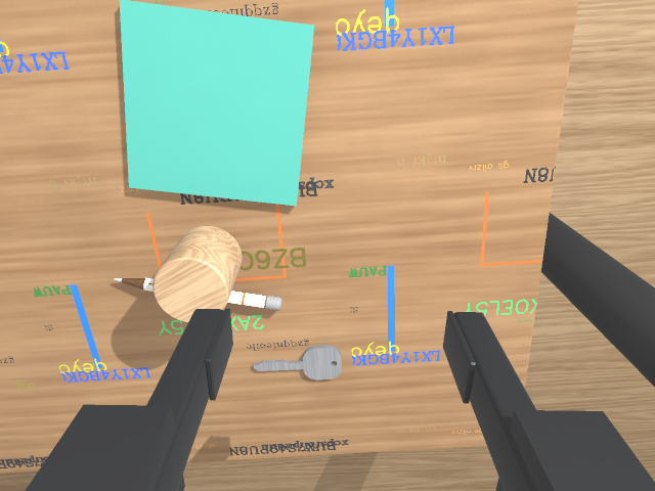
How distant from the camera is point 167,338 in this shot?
0.295 metres

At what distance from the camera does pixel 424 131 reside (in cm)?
24.5

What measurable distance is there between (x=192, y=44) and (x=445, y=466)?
166.8cm

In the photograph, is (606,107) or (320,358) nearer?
(320,358)

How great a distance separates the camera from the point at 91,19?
0.222m

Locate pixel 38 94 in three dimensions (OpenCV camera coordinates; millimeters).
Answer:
(-148, -77, 235)

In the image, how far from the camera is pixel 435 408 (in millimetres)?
321

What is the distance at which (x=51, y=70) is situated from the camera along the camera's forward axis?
23.1 cm

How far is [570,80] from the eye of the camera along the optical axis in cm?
108.4

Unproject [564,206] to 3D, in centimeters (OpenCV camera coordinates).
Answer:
(62.2, -10.3, 120.8)

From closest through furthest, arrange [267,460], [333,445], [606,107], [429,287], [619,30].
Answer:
[429,287]
[333,445]
[619,30]
[606,107]
[267,460]

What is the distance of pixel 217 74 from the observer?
0.748 ft

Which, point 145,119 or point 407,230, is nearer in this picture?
point 145,119

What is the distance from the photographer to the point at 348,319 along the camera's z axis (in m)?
0.291

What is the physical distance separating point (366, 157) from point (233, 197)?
7.6 centimetres

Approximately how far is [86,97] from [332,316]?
183 mm

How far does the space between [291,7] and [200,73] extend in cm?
5.4
